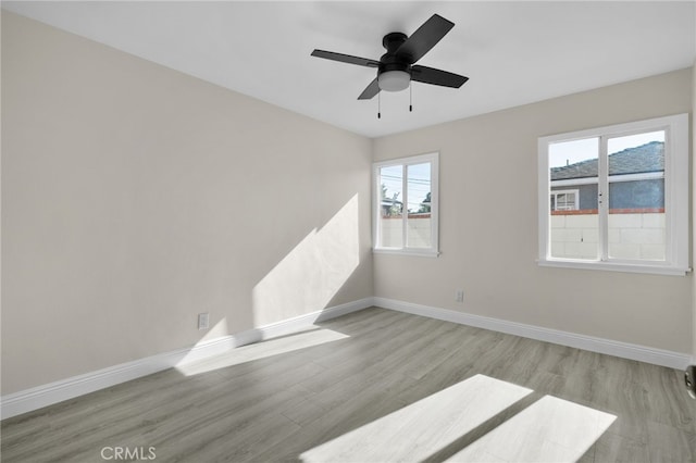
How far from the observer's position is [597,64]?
269cm

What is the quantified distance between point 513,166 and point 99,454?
419 cm

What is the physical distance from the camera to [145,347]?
8.59 ft

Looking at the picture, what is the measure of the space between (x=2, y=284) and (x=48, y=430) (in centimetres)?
94

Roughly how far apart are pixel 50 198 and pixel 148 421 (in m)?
1.62

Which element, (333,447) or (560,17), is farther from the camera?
(560,17)

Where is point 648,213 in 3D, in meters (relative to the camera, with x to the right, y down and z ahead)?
(2.73, -0.16, 2.93)

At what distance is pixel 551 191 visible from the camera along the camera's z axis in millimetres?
3443

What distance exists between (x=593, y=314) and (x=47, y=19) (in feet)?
16.5

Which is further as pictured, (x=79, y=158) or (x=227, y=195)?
(x=227, y=195)

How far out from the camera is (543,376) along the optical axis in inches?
104

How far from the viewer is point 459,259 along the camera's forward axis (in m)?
4.05

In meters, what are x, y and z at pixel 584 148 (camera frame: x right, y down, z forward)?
(2.39, -0.84, 3.26)

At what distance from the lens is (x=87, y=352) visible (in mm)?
2344

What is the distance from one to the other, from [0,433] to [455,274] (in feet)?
13.4

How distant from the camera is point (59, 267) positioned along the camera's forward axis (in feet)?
7.31

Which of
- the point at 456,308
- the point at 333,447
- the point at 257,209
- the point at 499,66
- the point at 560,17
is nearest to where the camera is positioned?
the point at 333,447

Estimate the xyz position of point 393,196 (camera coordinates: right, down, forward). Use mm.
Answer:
(673, -527, 4812)

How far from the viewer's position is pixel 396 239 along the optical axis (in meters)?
4.78

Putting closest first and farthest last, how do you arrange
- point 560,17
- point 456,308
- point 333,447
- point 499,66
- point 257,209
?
1. point 333,447
2. point 560,17
3. point 499,66
4. point 257,209
5. point 456,308

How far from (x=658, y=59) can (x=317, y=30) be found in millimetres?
2739

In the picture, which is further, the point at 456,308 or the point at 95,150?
the point at 456,308

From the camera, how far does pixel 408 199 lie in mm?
4633
